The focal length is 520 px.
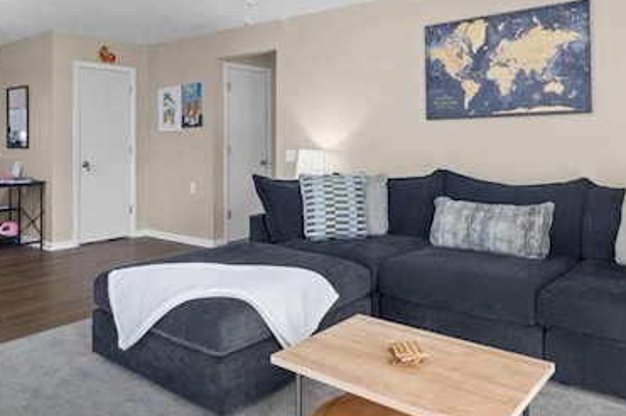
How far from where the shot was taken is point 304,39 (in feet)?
15.4

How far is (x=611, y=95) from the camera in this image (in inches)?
121

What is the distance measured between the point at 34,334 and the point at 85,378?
33.1 inches

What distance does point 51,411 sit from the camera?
2383 millimetres

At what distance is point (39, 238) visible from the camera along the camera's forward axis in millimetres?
6145

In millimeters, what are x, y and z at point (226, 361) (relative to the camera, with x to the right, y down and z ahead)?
(-349, 628, 2265)

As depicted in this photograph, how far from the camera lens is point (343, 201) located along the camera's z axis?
3.73 m

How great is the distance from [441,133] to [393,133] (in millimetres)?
432

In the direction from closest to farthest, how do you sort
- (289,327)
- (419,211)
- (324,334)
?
(324,334) → (289,327) → (419,211)

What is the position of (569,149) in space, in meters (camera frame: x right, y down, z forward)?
(1.69, -0.39, 3.28)

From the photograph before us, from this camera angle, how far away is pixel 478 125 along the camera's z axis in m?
3.67

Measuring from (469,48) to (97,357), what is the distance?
3.08 meters

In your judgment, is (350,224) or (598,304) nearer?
(598,304)

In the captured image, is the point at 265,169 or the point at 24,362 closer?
the point at 24,362

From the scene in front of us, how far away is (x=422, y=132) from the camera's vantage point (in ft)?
13.1

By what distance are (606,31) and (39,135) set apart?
5644 millimetres

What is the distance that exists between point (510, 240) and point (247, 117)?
12.4 feet

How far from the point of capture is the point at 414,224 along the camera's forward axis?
370 centimetres

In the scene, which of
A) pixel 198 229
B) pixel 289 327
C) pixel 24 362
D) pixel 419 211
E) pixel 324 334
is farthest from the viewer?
pixel 198 229

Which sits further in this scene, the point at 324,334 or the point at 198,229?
the point at 198,229

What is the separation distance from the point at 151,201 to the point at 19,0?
2693 millimetres

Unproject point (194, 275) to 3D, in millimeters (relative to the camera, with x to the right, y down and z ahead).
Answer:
(-568, 319, 2634)

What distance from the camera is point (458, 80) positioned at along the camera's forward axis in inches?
146
